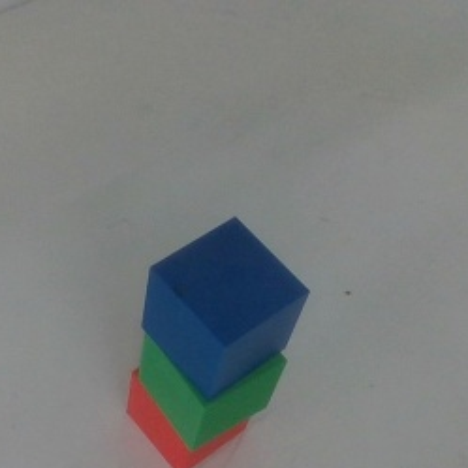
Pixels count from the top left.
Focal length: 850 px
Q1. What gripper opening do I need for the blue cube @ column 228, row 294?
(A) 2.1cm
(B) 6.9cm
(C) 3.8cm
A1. (B)

